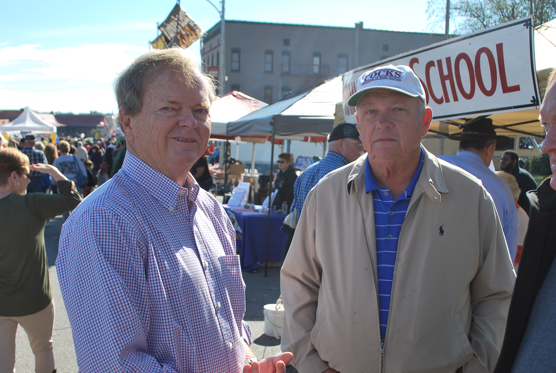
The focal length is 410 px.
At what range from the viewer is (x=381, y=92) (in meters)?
1.83

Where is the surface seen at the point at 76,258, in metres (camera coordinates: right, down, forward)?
(-0.57, 0.21, 1.16)

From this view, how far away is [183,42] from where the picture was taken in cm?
1926

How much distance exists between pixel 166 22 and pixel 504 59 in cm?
2082

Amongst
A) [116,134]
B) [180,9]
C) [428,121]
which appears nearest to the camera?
[428,121]

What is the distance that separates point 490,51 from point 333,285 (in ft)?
7.65

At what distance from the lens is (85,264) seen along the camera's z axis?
114cm

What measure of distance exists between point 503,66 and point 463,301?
2.04 meters

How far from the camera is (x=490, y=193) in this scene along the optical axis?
2957mm

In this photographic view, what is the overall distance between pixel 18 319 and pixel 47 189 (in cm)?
694

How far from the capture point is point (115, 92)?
1528 mm

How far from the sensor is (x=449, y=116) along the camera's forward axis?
11.7 feet

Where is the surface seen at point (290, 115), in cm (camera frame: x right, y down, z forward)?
(19, -108, 613)

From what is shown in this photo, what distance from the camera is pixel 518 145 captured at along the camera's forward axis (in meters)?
13.7

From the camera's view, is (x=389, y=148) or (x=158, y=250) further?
(x=389, y=148)

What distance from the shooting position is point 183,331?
127 cm

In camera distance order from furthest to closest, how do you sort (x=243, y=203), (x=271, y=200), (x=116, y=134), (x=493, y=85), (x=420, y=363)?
(x=116, y=134)
(x=243, y=203)
(x=271, y=200)
(x=493, y=85)
(x=420, y=363)

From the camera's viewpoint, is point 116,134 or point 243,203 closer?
point 243,203

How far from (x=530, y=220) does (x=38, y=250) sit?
3022mm

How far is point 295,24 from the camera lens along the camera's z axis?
38.4 m

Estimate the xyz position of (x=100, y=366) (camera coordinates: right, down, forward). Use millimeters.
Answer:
(-476, 483, 1090)

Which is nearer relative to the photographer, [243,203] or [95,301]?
[95,301]

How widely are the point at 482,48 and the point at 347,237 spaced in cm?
224
